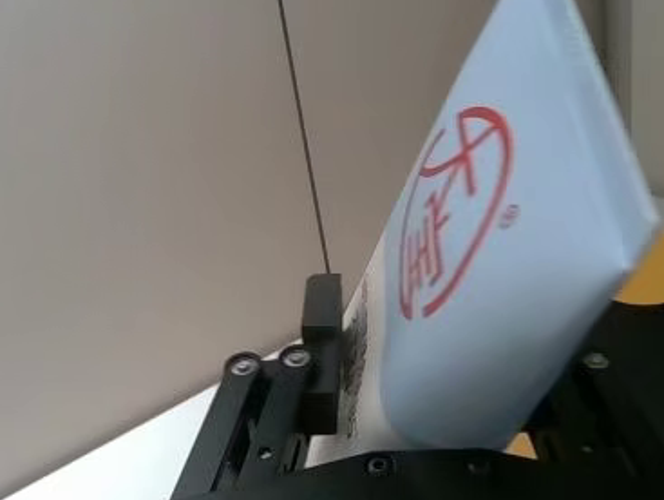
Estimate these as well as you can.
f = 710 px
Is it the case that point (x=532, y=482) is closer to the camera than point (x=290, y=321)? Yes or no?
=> yes
